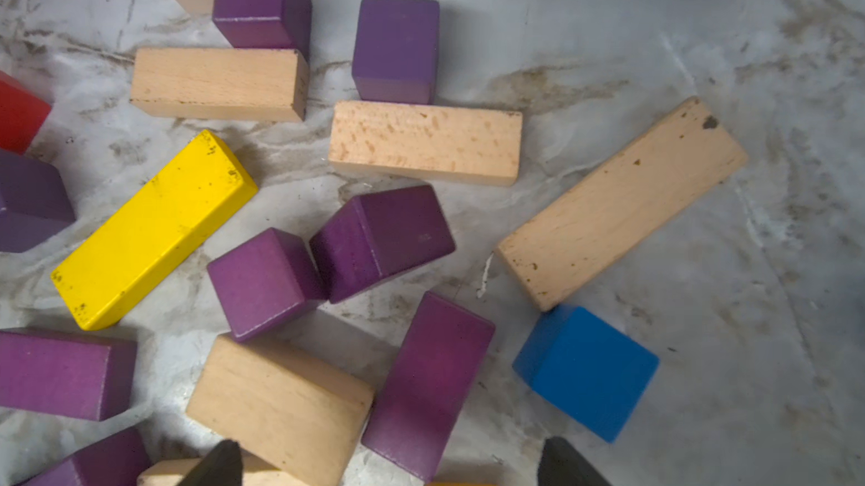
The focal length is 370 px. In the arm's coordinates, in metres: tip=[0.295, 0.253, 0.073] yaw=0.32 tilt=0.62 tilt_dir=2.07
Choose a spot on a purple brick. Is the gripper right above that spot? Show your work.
Purple brick: at (420, 399)
Where the gripper would land: (409, 414)
Gap right in the image ≈ 0.004 m
Gap up in the image ≈ 0.004 m
Image right, in the arm's axes = (cos(yaw), sin(yaw)) = (cos(0.32), sin(0.32)) = (0.949, 0.315)
Image up, in the arm's axes = (-sin(yaw), cos(yaw)) = (-0.315, 0.949)
Move = gap right × image right + gap up × image up = 0.004 × (0.949, 0.315) + 0.004 × (-0.315, 0.949) = (0.003, 0.005) m
New position = tip + move = (0.295, 0.253) + (0.003, 0.005) = (0.298, 0.258) m
Distance to move = √(0.003² + 0.005²) = 0.006 m
Lined up (within 0.02 m)? 0.006 < 0.02, so yes
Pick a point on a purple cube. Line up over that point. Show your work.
Purple cube: at (398, 30)
Where the gripper would land: (409, 414)
Gap right in the image ≈ -0.002 m
Gap up in the image ≈ 0.127 m
Image right, in the arm's axes = (cos(yaw), sin(yaw)) = (cos(0.32), sin(0.32)) = (0.949, 0.315)
Image up, in the arm's axes = (-sin(yaw), cos(yaw)) = (-0.315, 0.949)
Move = gap right × image right + gap up × image up = -0.002 × (0.949, 0.315) + 0.127 × (-0.315, 0.949) = (-0.042, 0.120) m
New position = tip + move = (0.295, 0.253) + (-0.042, 0.120) = (0.253, 0.373) m
Distance to move = √((-0.042)² + 0.120²) = 0.127 m
Lined up already (within 0.02 m)? 0.127 ≥ 0.02, so no
